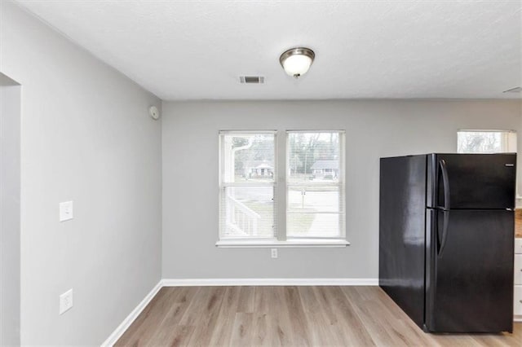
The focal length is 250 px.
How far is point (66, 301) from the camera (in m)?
1.66
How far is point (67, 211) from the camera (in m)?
1.66
